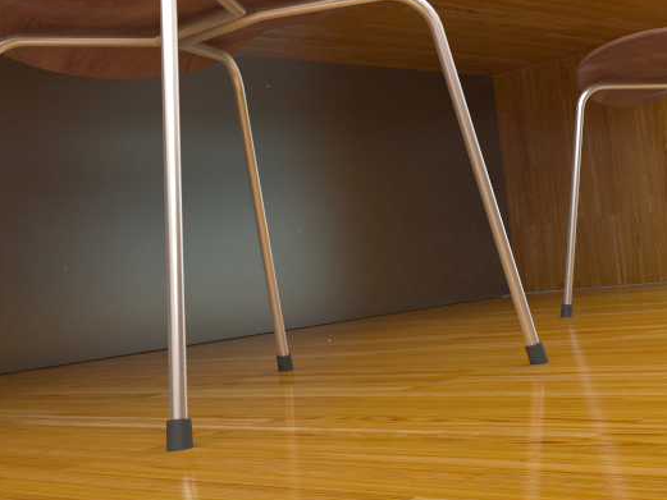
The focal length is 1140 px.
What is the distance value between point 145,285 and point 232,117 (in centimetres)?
40

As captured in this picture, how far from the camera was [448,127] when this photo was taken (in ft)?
8.92

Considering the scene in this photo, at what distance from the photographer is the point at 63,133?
2.01 m

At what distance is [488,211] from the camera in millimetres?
1051

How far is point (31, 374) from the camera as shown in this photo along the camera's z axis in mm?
1827

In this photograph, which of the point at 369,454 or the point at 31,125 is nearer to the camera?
the point at 369,454

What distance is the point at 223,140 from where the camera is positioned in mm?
2246

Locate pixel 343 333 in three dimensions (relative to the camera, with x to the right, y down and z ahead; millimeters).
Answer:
(19, 144, 1973)

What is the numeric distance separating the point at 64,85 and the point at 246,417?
1.25 meters

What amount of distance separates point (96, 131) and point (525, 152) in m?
1.17

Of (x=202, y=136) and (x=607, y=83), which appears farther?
(x=202, y=136)

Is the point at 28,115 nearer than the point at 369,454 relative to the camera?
No

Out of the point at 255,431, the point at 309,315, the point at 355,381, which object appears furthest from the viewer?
the point at 309,315

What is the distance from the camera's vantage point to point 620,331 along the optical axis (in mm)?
1311

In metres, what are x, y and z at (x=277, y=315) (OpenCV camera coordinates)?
(-0.06, 0.07, 1.30)

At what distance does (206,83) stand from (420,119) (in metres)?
0.62

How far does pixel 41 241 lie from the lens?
1.96m

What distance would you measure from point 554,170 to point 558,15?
61cm

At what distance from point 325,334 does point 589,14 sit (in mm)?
831

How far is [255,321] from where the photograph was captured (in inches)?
88.9

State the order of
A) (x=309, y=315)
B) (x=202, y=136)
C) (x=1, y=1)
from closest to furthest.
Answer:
(x=1, y=1)
(x=202, y=136)
(x=309, y=315)

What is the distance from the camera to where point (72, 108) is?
202cm

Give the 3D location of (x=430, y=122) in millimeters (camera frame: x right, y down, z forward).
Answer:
(231, -303, 2674)
